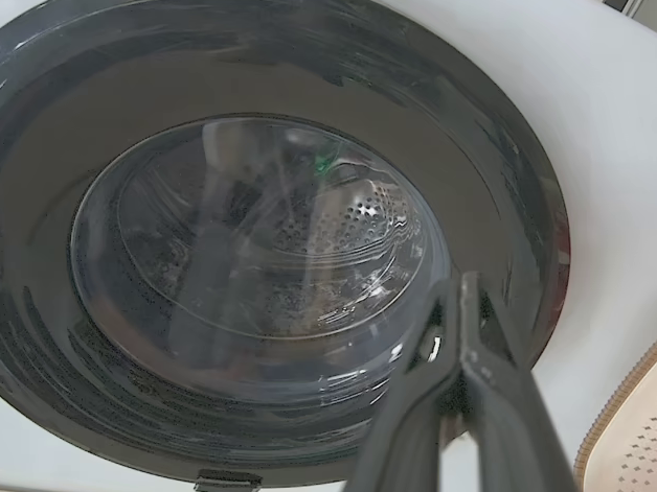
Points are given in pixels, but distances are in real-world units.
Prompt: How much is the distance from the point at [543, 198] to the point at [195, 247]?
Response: 29.7 cm

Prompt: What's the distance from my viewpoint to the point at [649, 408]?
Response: 43.9 cm

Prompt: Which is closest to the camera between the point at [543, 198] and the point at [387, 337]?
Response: The point at [543, 198]

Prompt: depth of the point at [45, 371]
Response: 50.4 cm

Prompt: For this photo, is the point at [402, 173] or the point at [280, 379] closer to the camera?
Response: The point at [402, 173]

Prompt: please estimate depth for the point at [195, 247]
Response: 48.0 cm

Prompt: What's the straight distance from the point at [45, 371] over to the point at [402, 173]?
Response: 35.0 cm

